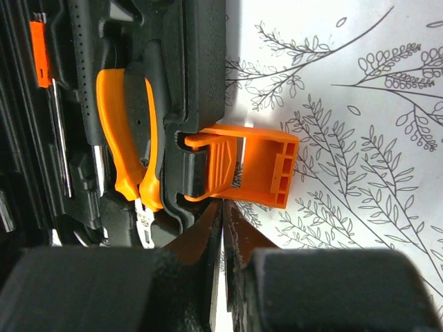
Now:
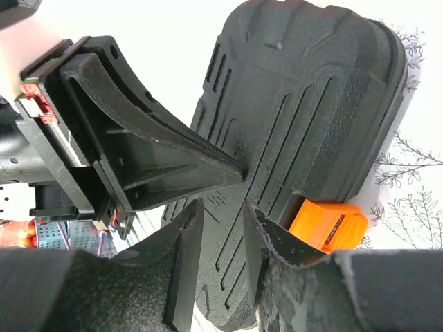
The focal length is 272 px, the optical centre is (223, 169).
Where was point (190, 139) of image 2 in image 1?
moved
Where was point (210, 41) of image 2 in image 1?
out of view
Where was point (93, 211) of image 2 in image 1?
moved
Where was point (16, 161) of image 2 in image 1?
out of view
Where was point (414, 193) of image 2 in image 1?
[302, 108]
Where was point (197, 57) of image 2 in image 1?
out of view
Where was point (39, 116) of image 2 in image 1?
out of view
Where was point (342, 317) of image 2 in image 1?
on the gripper
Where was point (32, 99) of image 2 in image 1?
out of view
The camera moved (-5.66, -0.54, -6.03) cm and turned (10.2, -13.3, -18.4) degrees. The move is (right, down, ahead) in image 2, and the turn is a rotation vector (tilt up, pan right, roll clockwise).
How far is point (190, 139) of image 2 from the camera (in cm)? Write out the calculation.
Same point in image 1: it moved, so can't triangulate
Depth by eye: about 17.5 cm
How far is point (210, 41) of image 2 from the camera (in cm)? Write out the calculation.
Same point in image 1: out of view, so can't triangulate
Depth by eye: about 33.3 cm
